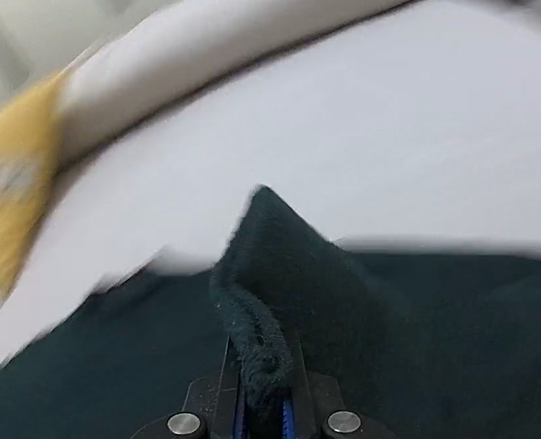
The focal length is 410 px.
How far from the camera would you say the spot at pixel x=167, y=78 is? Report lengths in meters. ~0.658 m
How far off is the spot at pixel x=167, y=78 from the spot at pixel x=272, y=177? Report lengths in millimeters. ~365 mm
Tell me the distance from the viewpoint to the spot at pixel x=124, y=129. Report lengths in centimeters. ~74.4 cm
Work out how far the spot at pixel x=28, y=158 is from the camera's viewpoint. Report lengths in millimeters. ~595 mm
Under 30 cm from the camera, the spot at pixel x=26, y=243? No
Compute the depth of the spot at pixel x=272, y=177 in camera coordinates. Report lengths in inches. ~16.2 in
